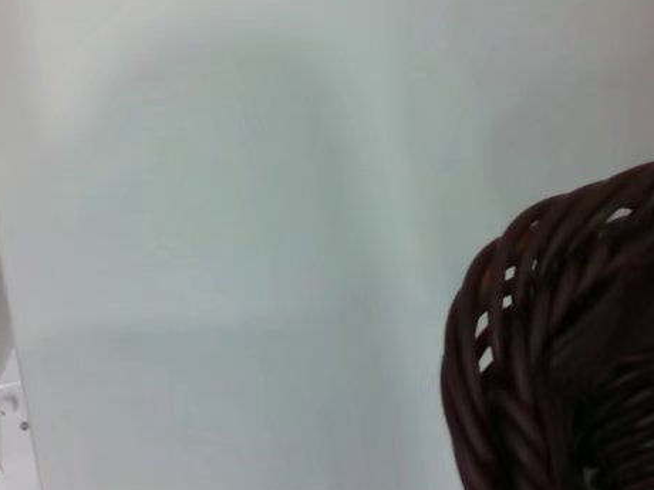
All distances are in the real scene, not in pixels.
Straight-line distance, point 63,235 to point 501,220: 12.8 cm.
The scene depth at point 486,90 is 24.7 cm.
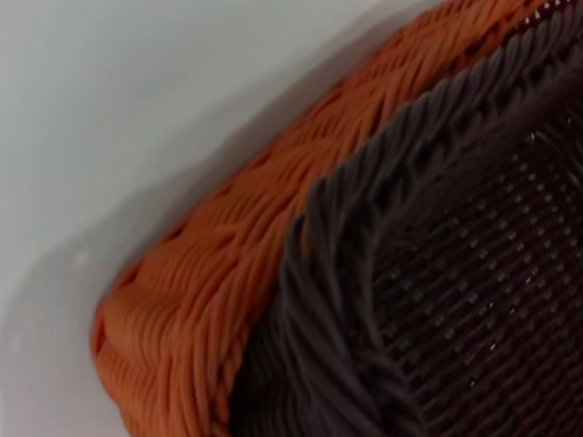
Straight-line distance, point 67,92 to point 55,413: 10.9 cm.
The scene depth at point 67,92 is 25.7 cm.
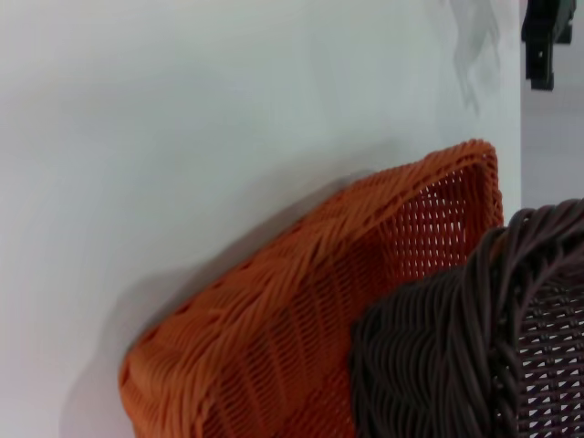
Straight-line distance, point 302,199 to point 243,46: 10.9 cm.
The scene depth at point 243,46 is 30.8 cm.
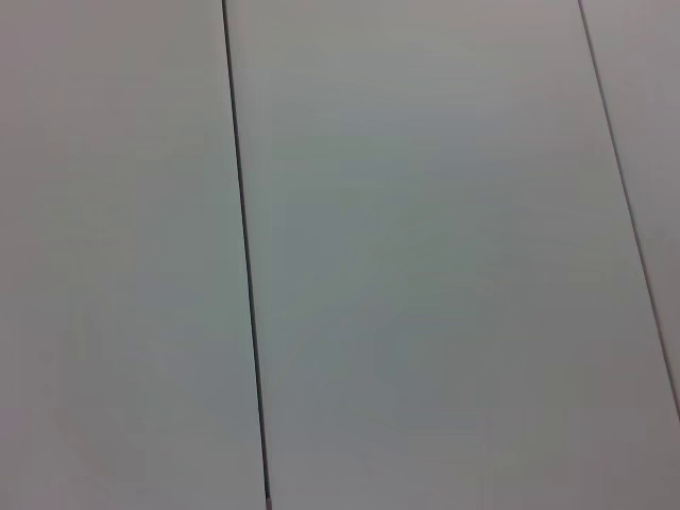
Straight-line distance, the pale wall near 425,267 to point 207,379: 21.5 cm.
The scene depth at point 66,321 is 46.7 cm.
